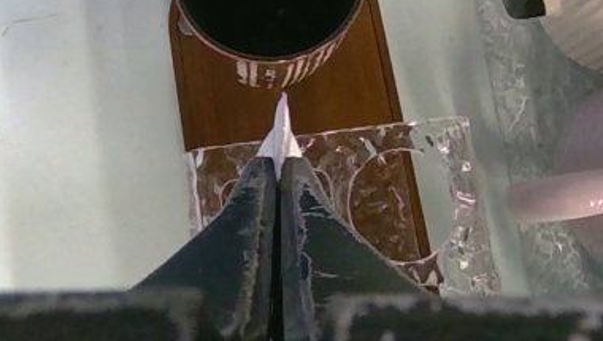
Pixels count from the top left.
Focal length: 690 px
(1) closer one? the spot at pixel (480, 229) / the spot at pixel (297, 243)
Solution: The spot at pixel (297, 243)
(2) How much distance separates the camera from the spot at pixel (103, 129)?
Solution: About 334 millimetres
(3) Quick one: depth of the spot at pixel (468, 26)?
Solution: About 351 millimetres
